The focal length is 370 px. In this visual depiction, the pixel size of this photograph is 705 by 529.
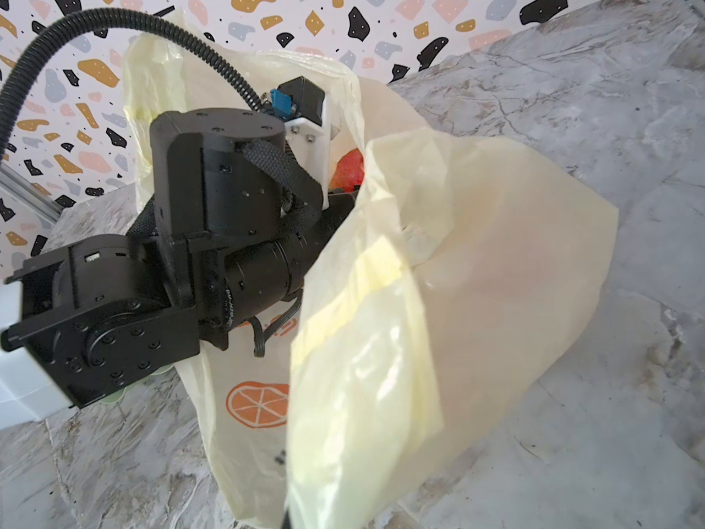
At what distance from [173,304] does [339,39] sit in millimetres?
507

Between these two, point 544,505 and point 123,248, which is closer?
point 123,248

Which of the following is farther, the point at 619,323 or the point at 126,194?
the point at 126,194

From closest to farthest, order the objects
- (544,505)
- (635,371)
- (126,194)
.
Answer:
1. (544,505)
2. (635,371)
3. (126,194)

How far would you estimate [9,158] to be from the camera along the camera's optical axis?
2.359 feet

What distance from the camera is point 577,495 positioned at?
0.26m

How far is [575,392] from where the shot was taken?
0.29 m

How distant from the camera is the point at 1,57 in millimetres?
566

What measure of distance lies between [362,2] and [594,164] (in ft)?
1.19

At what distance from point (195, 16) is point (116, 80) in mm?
190

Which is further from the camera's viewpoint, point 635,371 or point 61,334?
point 635,371

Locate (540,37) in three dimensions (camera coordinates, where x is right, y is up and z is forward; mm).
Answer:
(243, 277, 515)

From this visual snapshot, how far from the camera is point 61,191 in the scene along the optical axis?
2.589ft

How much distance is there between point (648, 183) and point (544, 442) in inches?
9.38

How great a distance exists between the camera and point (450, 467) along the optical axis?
0.943 feet

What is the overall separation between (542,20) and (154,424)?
0.70 m

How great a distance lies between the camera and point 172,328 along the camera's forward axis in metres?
0.18

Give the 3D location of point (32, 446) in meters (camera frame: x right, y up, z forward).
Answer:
(-0.431, -0.227, 0.453)

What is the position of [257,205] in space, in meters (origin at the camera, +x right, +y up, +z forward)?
(-0.051, 0.029, 0.192)

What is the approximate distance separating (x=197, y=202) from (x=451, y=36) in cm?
52.0

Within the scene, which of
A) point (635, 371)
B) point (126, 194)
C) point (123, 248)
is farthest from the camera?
point (126, 194)

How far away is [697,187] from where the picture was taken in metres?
0.34

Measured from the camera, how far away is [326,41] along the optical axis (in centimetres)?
56.3
